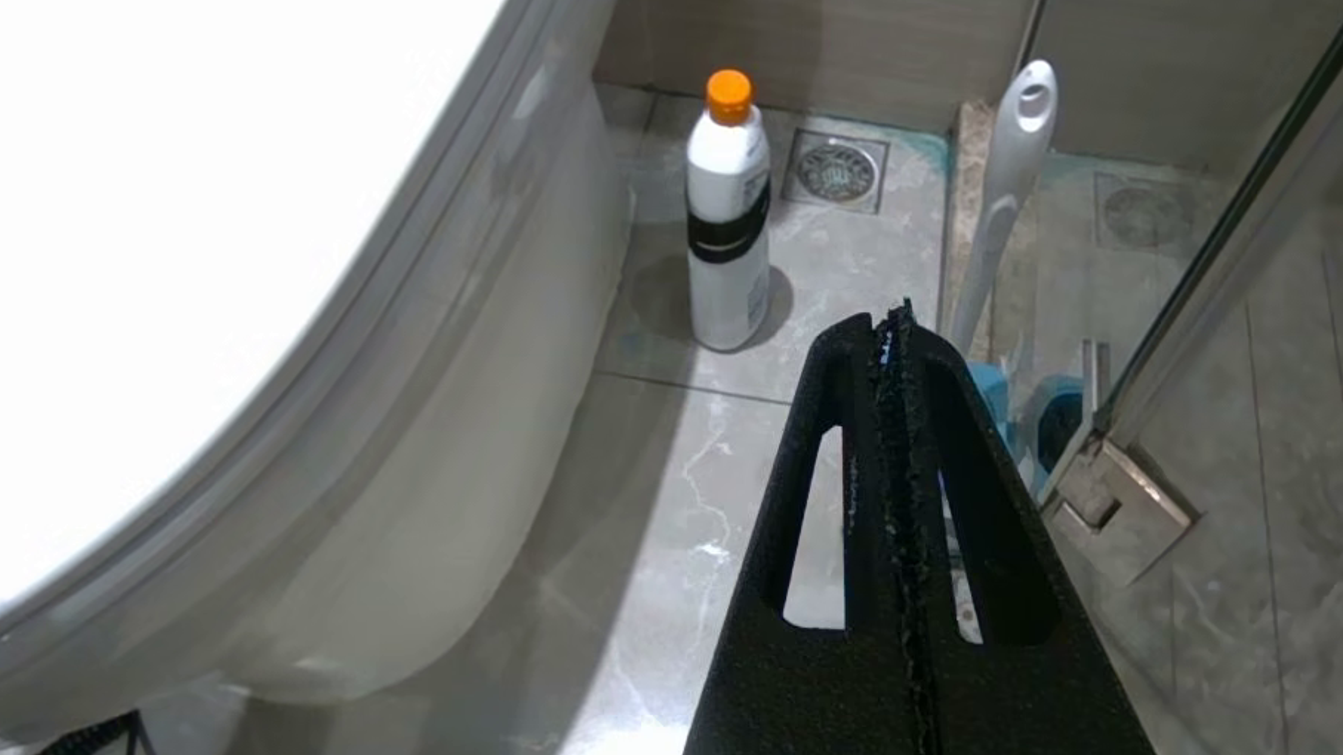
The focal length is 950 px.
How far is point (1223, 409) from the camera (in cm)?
38.5
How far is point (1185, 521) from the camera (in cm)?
42.2
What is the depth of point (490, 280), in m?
0.486
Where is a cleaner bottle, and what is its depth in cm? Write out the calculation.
Position in the image: (727, 216)
Edges: (686, 210), (769, 210)
Size in the image = 769 - 686 = 83 px
Actual size ≈ 6.3 cm
Distance = focal length × actual size / size in the image = 950 × 6.3 / 83 = 72.1 cm
